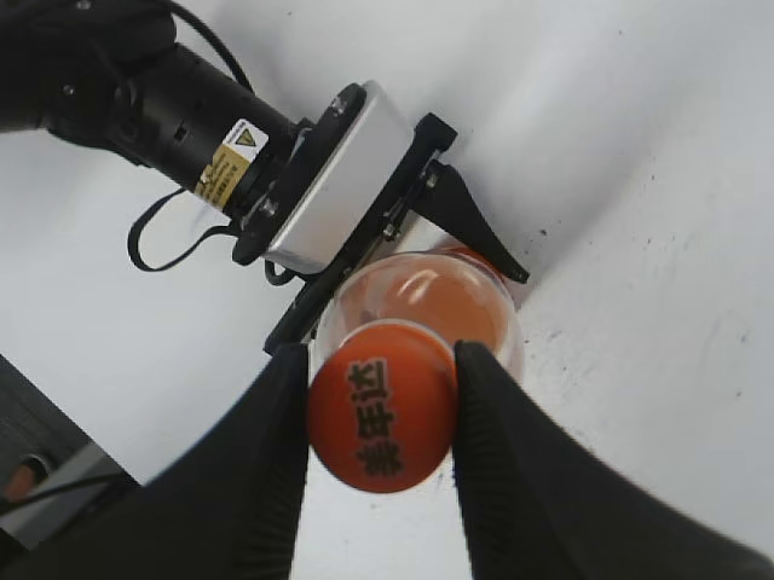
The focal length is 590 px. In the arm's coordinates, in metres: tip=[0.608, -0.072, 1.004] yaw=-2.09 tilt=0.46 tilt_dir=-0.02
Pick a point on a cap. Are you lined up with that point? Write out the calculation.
Cap: pixel (381, 418)
Spot straight below the gripper: (383, 391)
Offset right in the picture ≈ 0.002 m
Offset up in the picture ≈ -0.002 m
Picture right, in the arm's axes = (cos(yaw), sin(yaw)) = (cos(-2.09), sin(-2.09)) = (-0.496, -0.868)
Picture up, in the arm's axes = (-sin(yaw), cos(yaw)) = (0.868, -0.496)
Move = offset right × picture right + offset up × picture up = 0.002 × (-0.496, -0.868) + (-0.002) × (0.868, -0.496) = (-0.003, -0.001) m
Target = tip + move = (0.608, -0.072) + (-0.003, -0.001) = (0.605, -0.073) m
Distance to move = √((-0.003)² + (-0.001)²) = 0.003 m
Lined up (within 0.02 m)? 0.003 < 0.02, so yes
